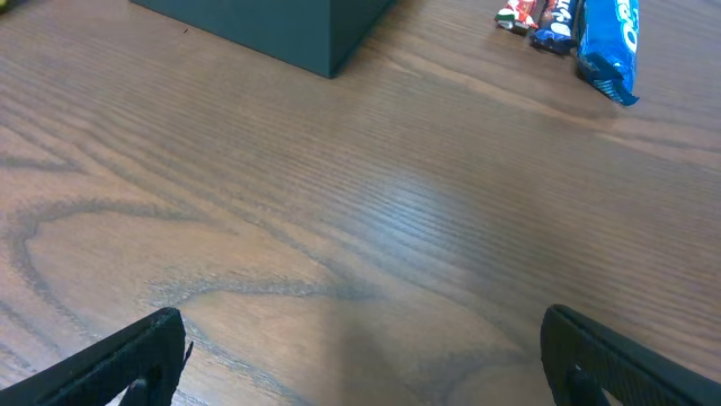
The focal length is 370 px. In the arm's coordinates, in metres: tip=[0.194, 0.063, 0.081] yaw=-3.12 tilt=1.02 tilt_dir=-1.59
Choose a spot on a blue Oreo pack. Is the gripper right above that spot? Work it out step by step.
Blue Oreo pack: pixel (610, 16)
Spot straight below the gripper: (343, 383)
Error right in the image ≈ 0.205 m
Error up in the image ≈ 0.262 m
Image right, in the arm's axes = (cos(yaw), sin(yaw)) = (cos(-3.12), sin(-3.12)) = (-1.000, -0.022)
Image up, in the arm's axes = (-sin(yaw), cos(yaw)) = (0.022, -1.000)
Move = error right × image right + error up × image up = 0.205 × (-1.000, -0.022) + 0.262 × (0.022, -1.000) = (-0.199, -0.267) m
Goal = tip + move = (0.194, 0.063) + (-0.199, -0.267) = (-0.005, -0.204) m
Distance to move = √((-0.199)² + (-0.267)²) = 0.333 m
Lined up (within 0.02 m)? 0.333 ≥ 0.02, so no
